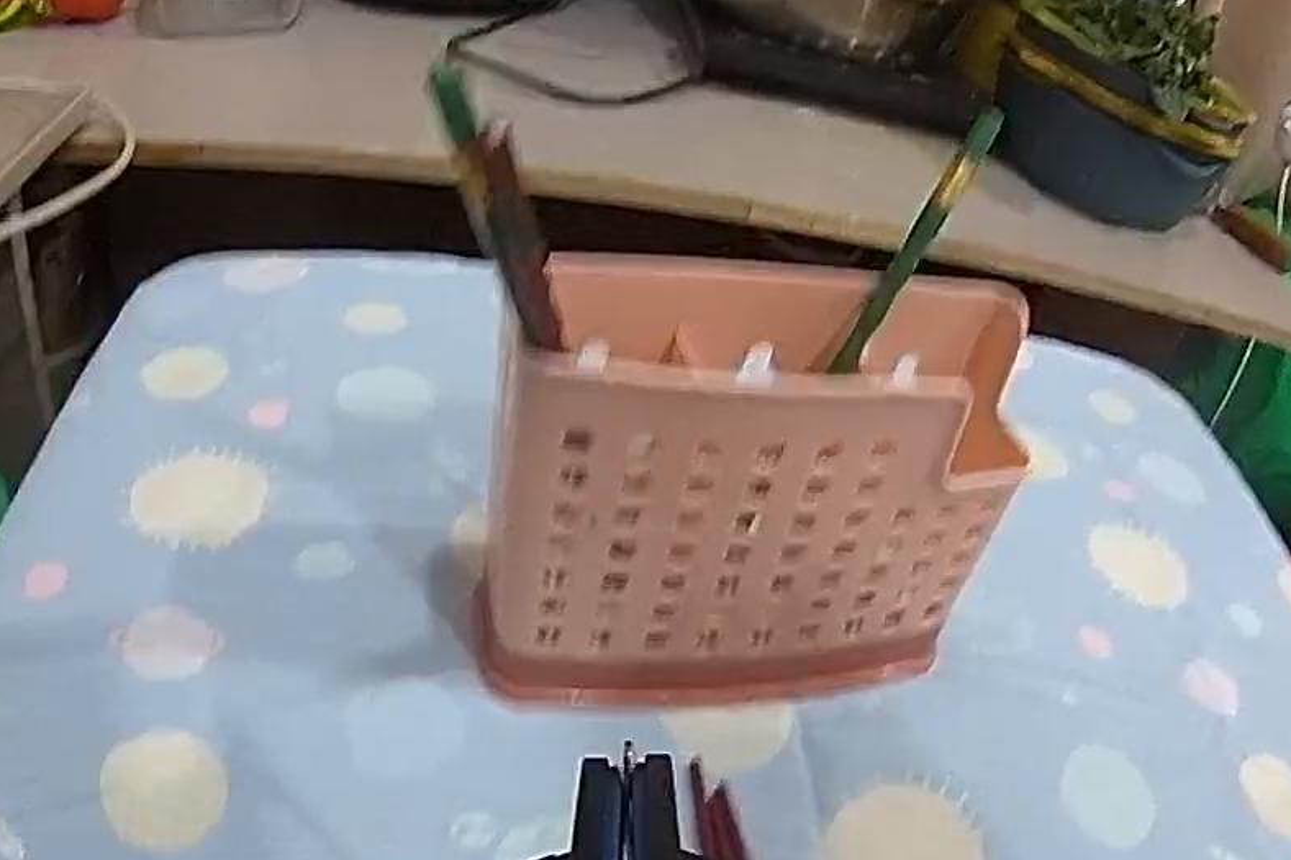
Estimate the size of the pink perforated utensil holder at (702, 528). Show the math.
True size ≈ 16.0 cm
Edge pixels: (743, 700), (766, 265)
Size in pixels = √((766 - 743)² + (700 - 265)²) = 436 px
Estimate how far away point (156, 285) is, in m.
0.52
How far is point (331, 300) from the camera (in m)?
0.53
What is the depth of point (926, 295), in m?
0.34
